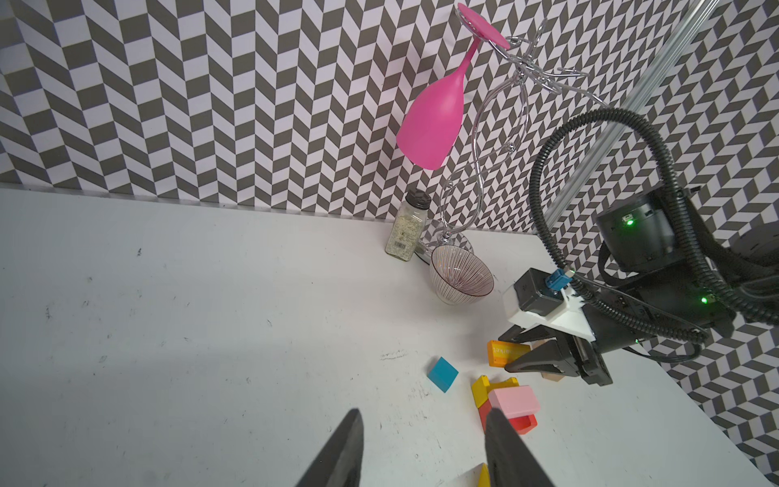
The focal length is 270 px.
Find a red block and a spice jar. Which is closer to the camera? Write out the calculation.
Red block: at (524, 423), depth: about 33.6 cm
Spice jar: at (407, 231), depth: about 46.7 cm
Compare the depths: 33.6 < 46.7
Closer to the camera: red block
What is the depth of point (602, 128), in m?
0.720
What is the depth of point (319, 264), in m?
0.419
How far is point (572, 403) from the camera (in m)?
0.419
